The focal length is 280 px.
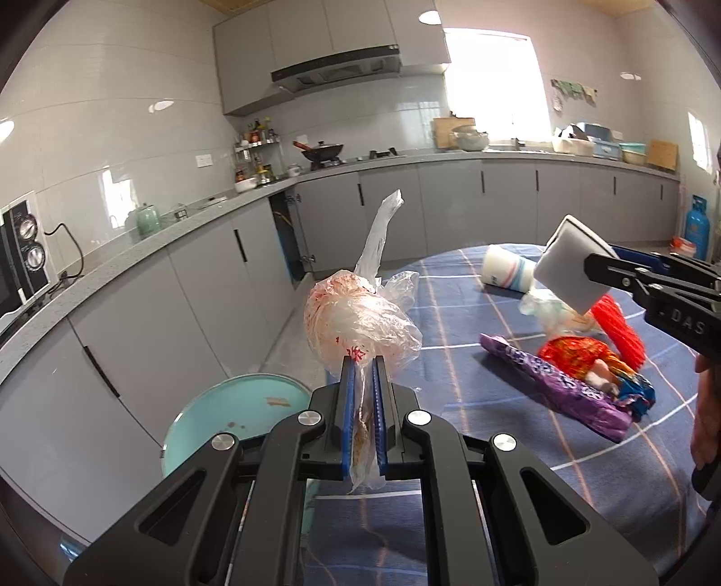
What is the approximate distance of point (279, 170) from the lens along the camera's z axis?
7.192ft

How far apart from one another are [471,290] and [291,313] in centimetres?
129.0

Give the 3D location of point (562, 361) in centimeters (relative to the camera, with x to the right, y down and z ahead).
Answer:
(20.3, 6.5, 22.1)

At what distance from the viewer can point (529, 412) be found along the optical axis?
0.213 meters

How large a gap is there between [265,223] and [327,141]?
1.187 meters

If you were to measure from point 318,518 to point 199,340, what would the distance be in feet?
2.567

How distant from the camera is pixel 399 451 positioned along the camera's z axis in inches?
2.64

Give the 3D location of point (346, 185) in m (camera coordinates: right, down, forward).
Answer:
(-0.093, -0.719, 1.702)

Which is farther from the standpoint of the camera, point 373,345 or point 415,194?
point 415,194

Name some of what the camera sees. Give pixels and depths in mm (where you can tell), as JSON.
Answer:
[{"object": "crumpled clear plastic bag", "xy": [361, 320]}, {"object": "white paper cup", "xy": [507, 271], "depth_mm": 387}, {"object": "purple wrapper", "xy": [559, 383], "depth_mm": 205}, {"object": "red-orange wrapper", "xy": [577, 352], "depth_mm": 212}]

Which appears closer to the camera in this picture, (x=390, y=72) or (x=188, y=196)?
(x=188, y=196)

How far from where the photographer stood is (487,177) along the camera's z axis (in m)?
1.568

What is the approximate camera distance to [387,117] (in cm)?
191.1

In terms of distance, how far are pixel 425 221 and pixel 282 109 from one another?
5.140 feet

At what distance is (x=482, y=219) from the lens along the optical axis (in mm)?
1712

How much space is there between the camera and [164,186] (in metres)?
1.200

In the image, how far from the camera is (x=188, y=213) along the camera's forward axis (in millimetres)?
1233

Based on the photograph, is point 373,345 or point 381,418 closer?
point 381,418
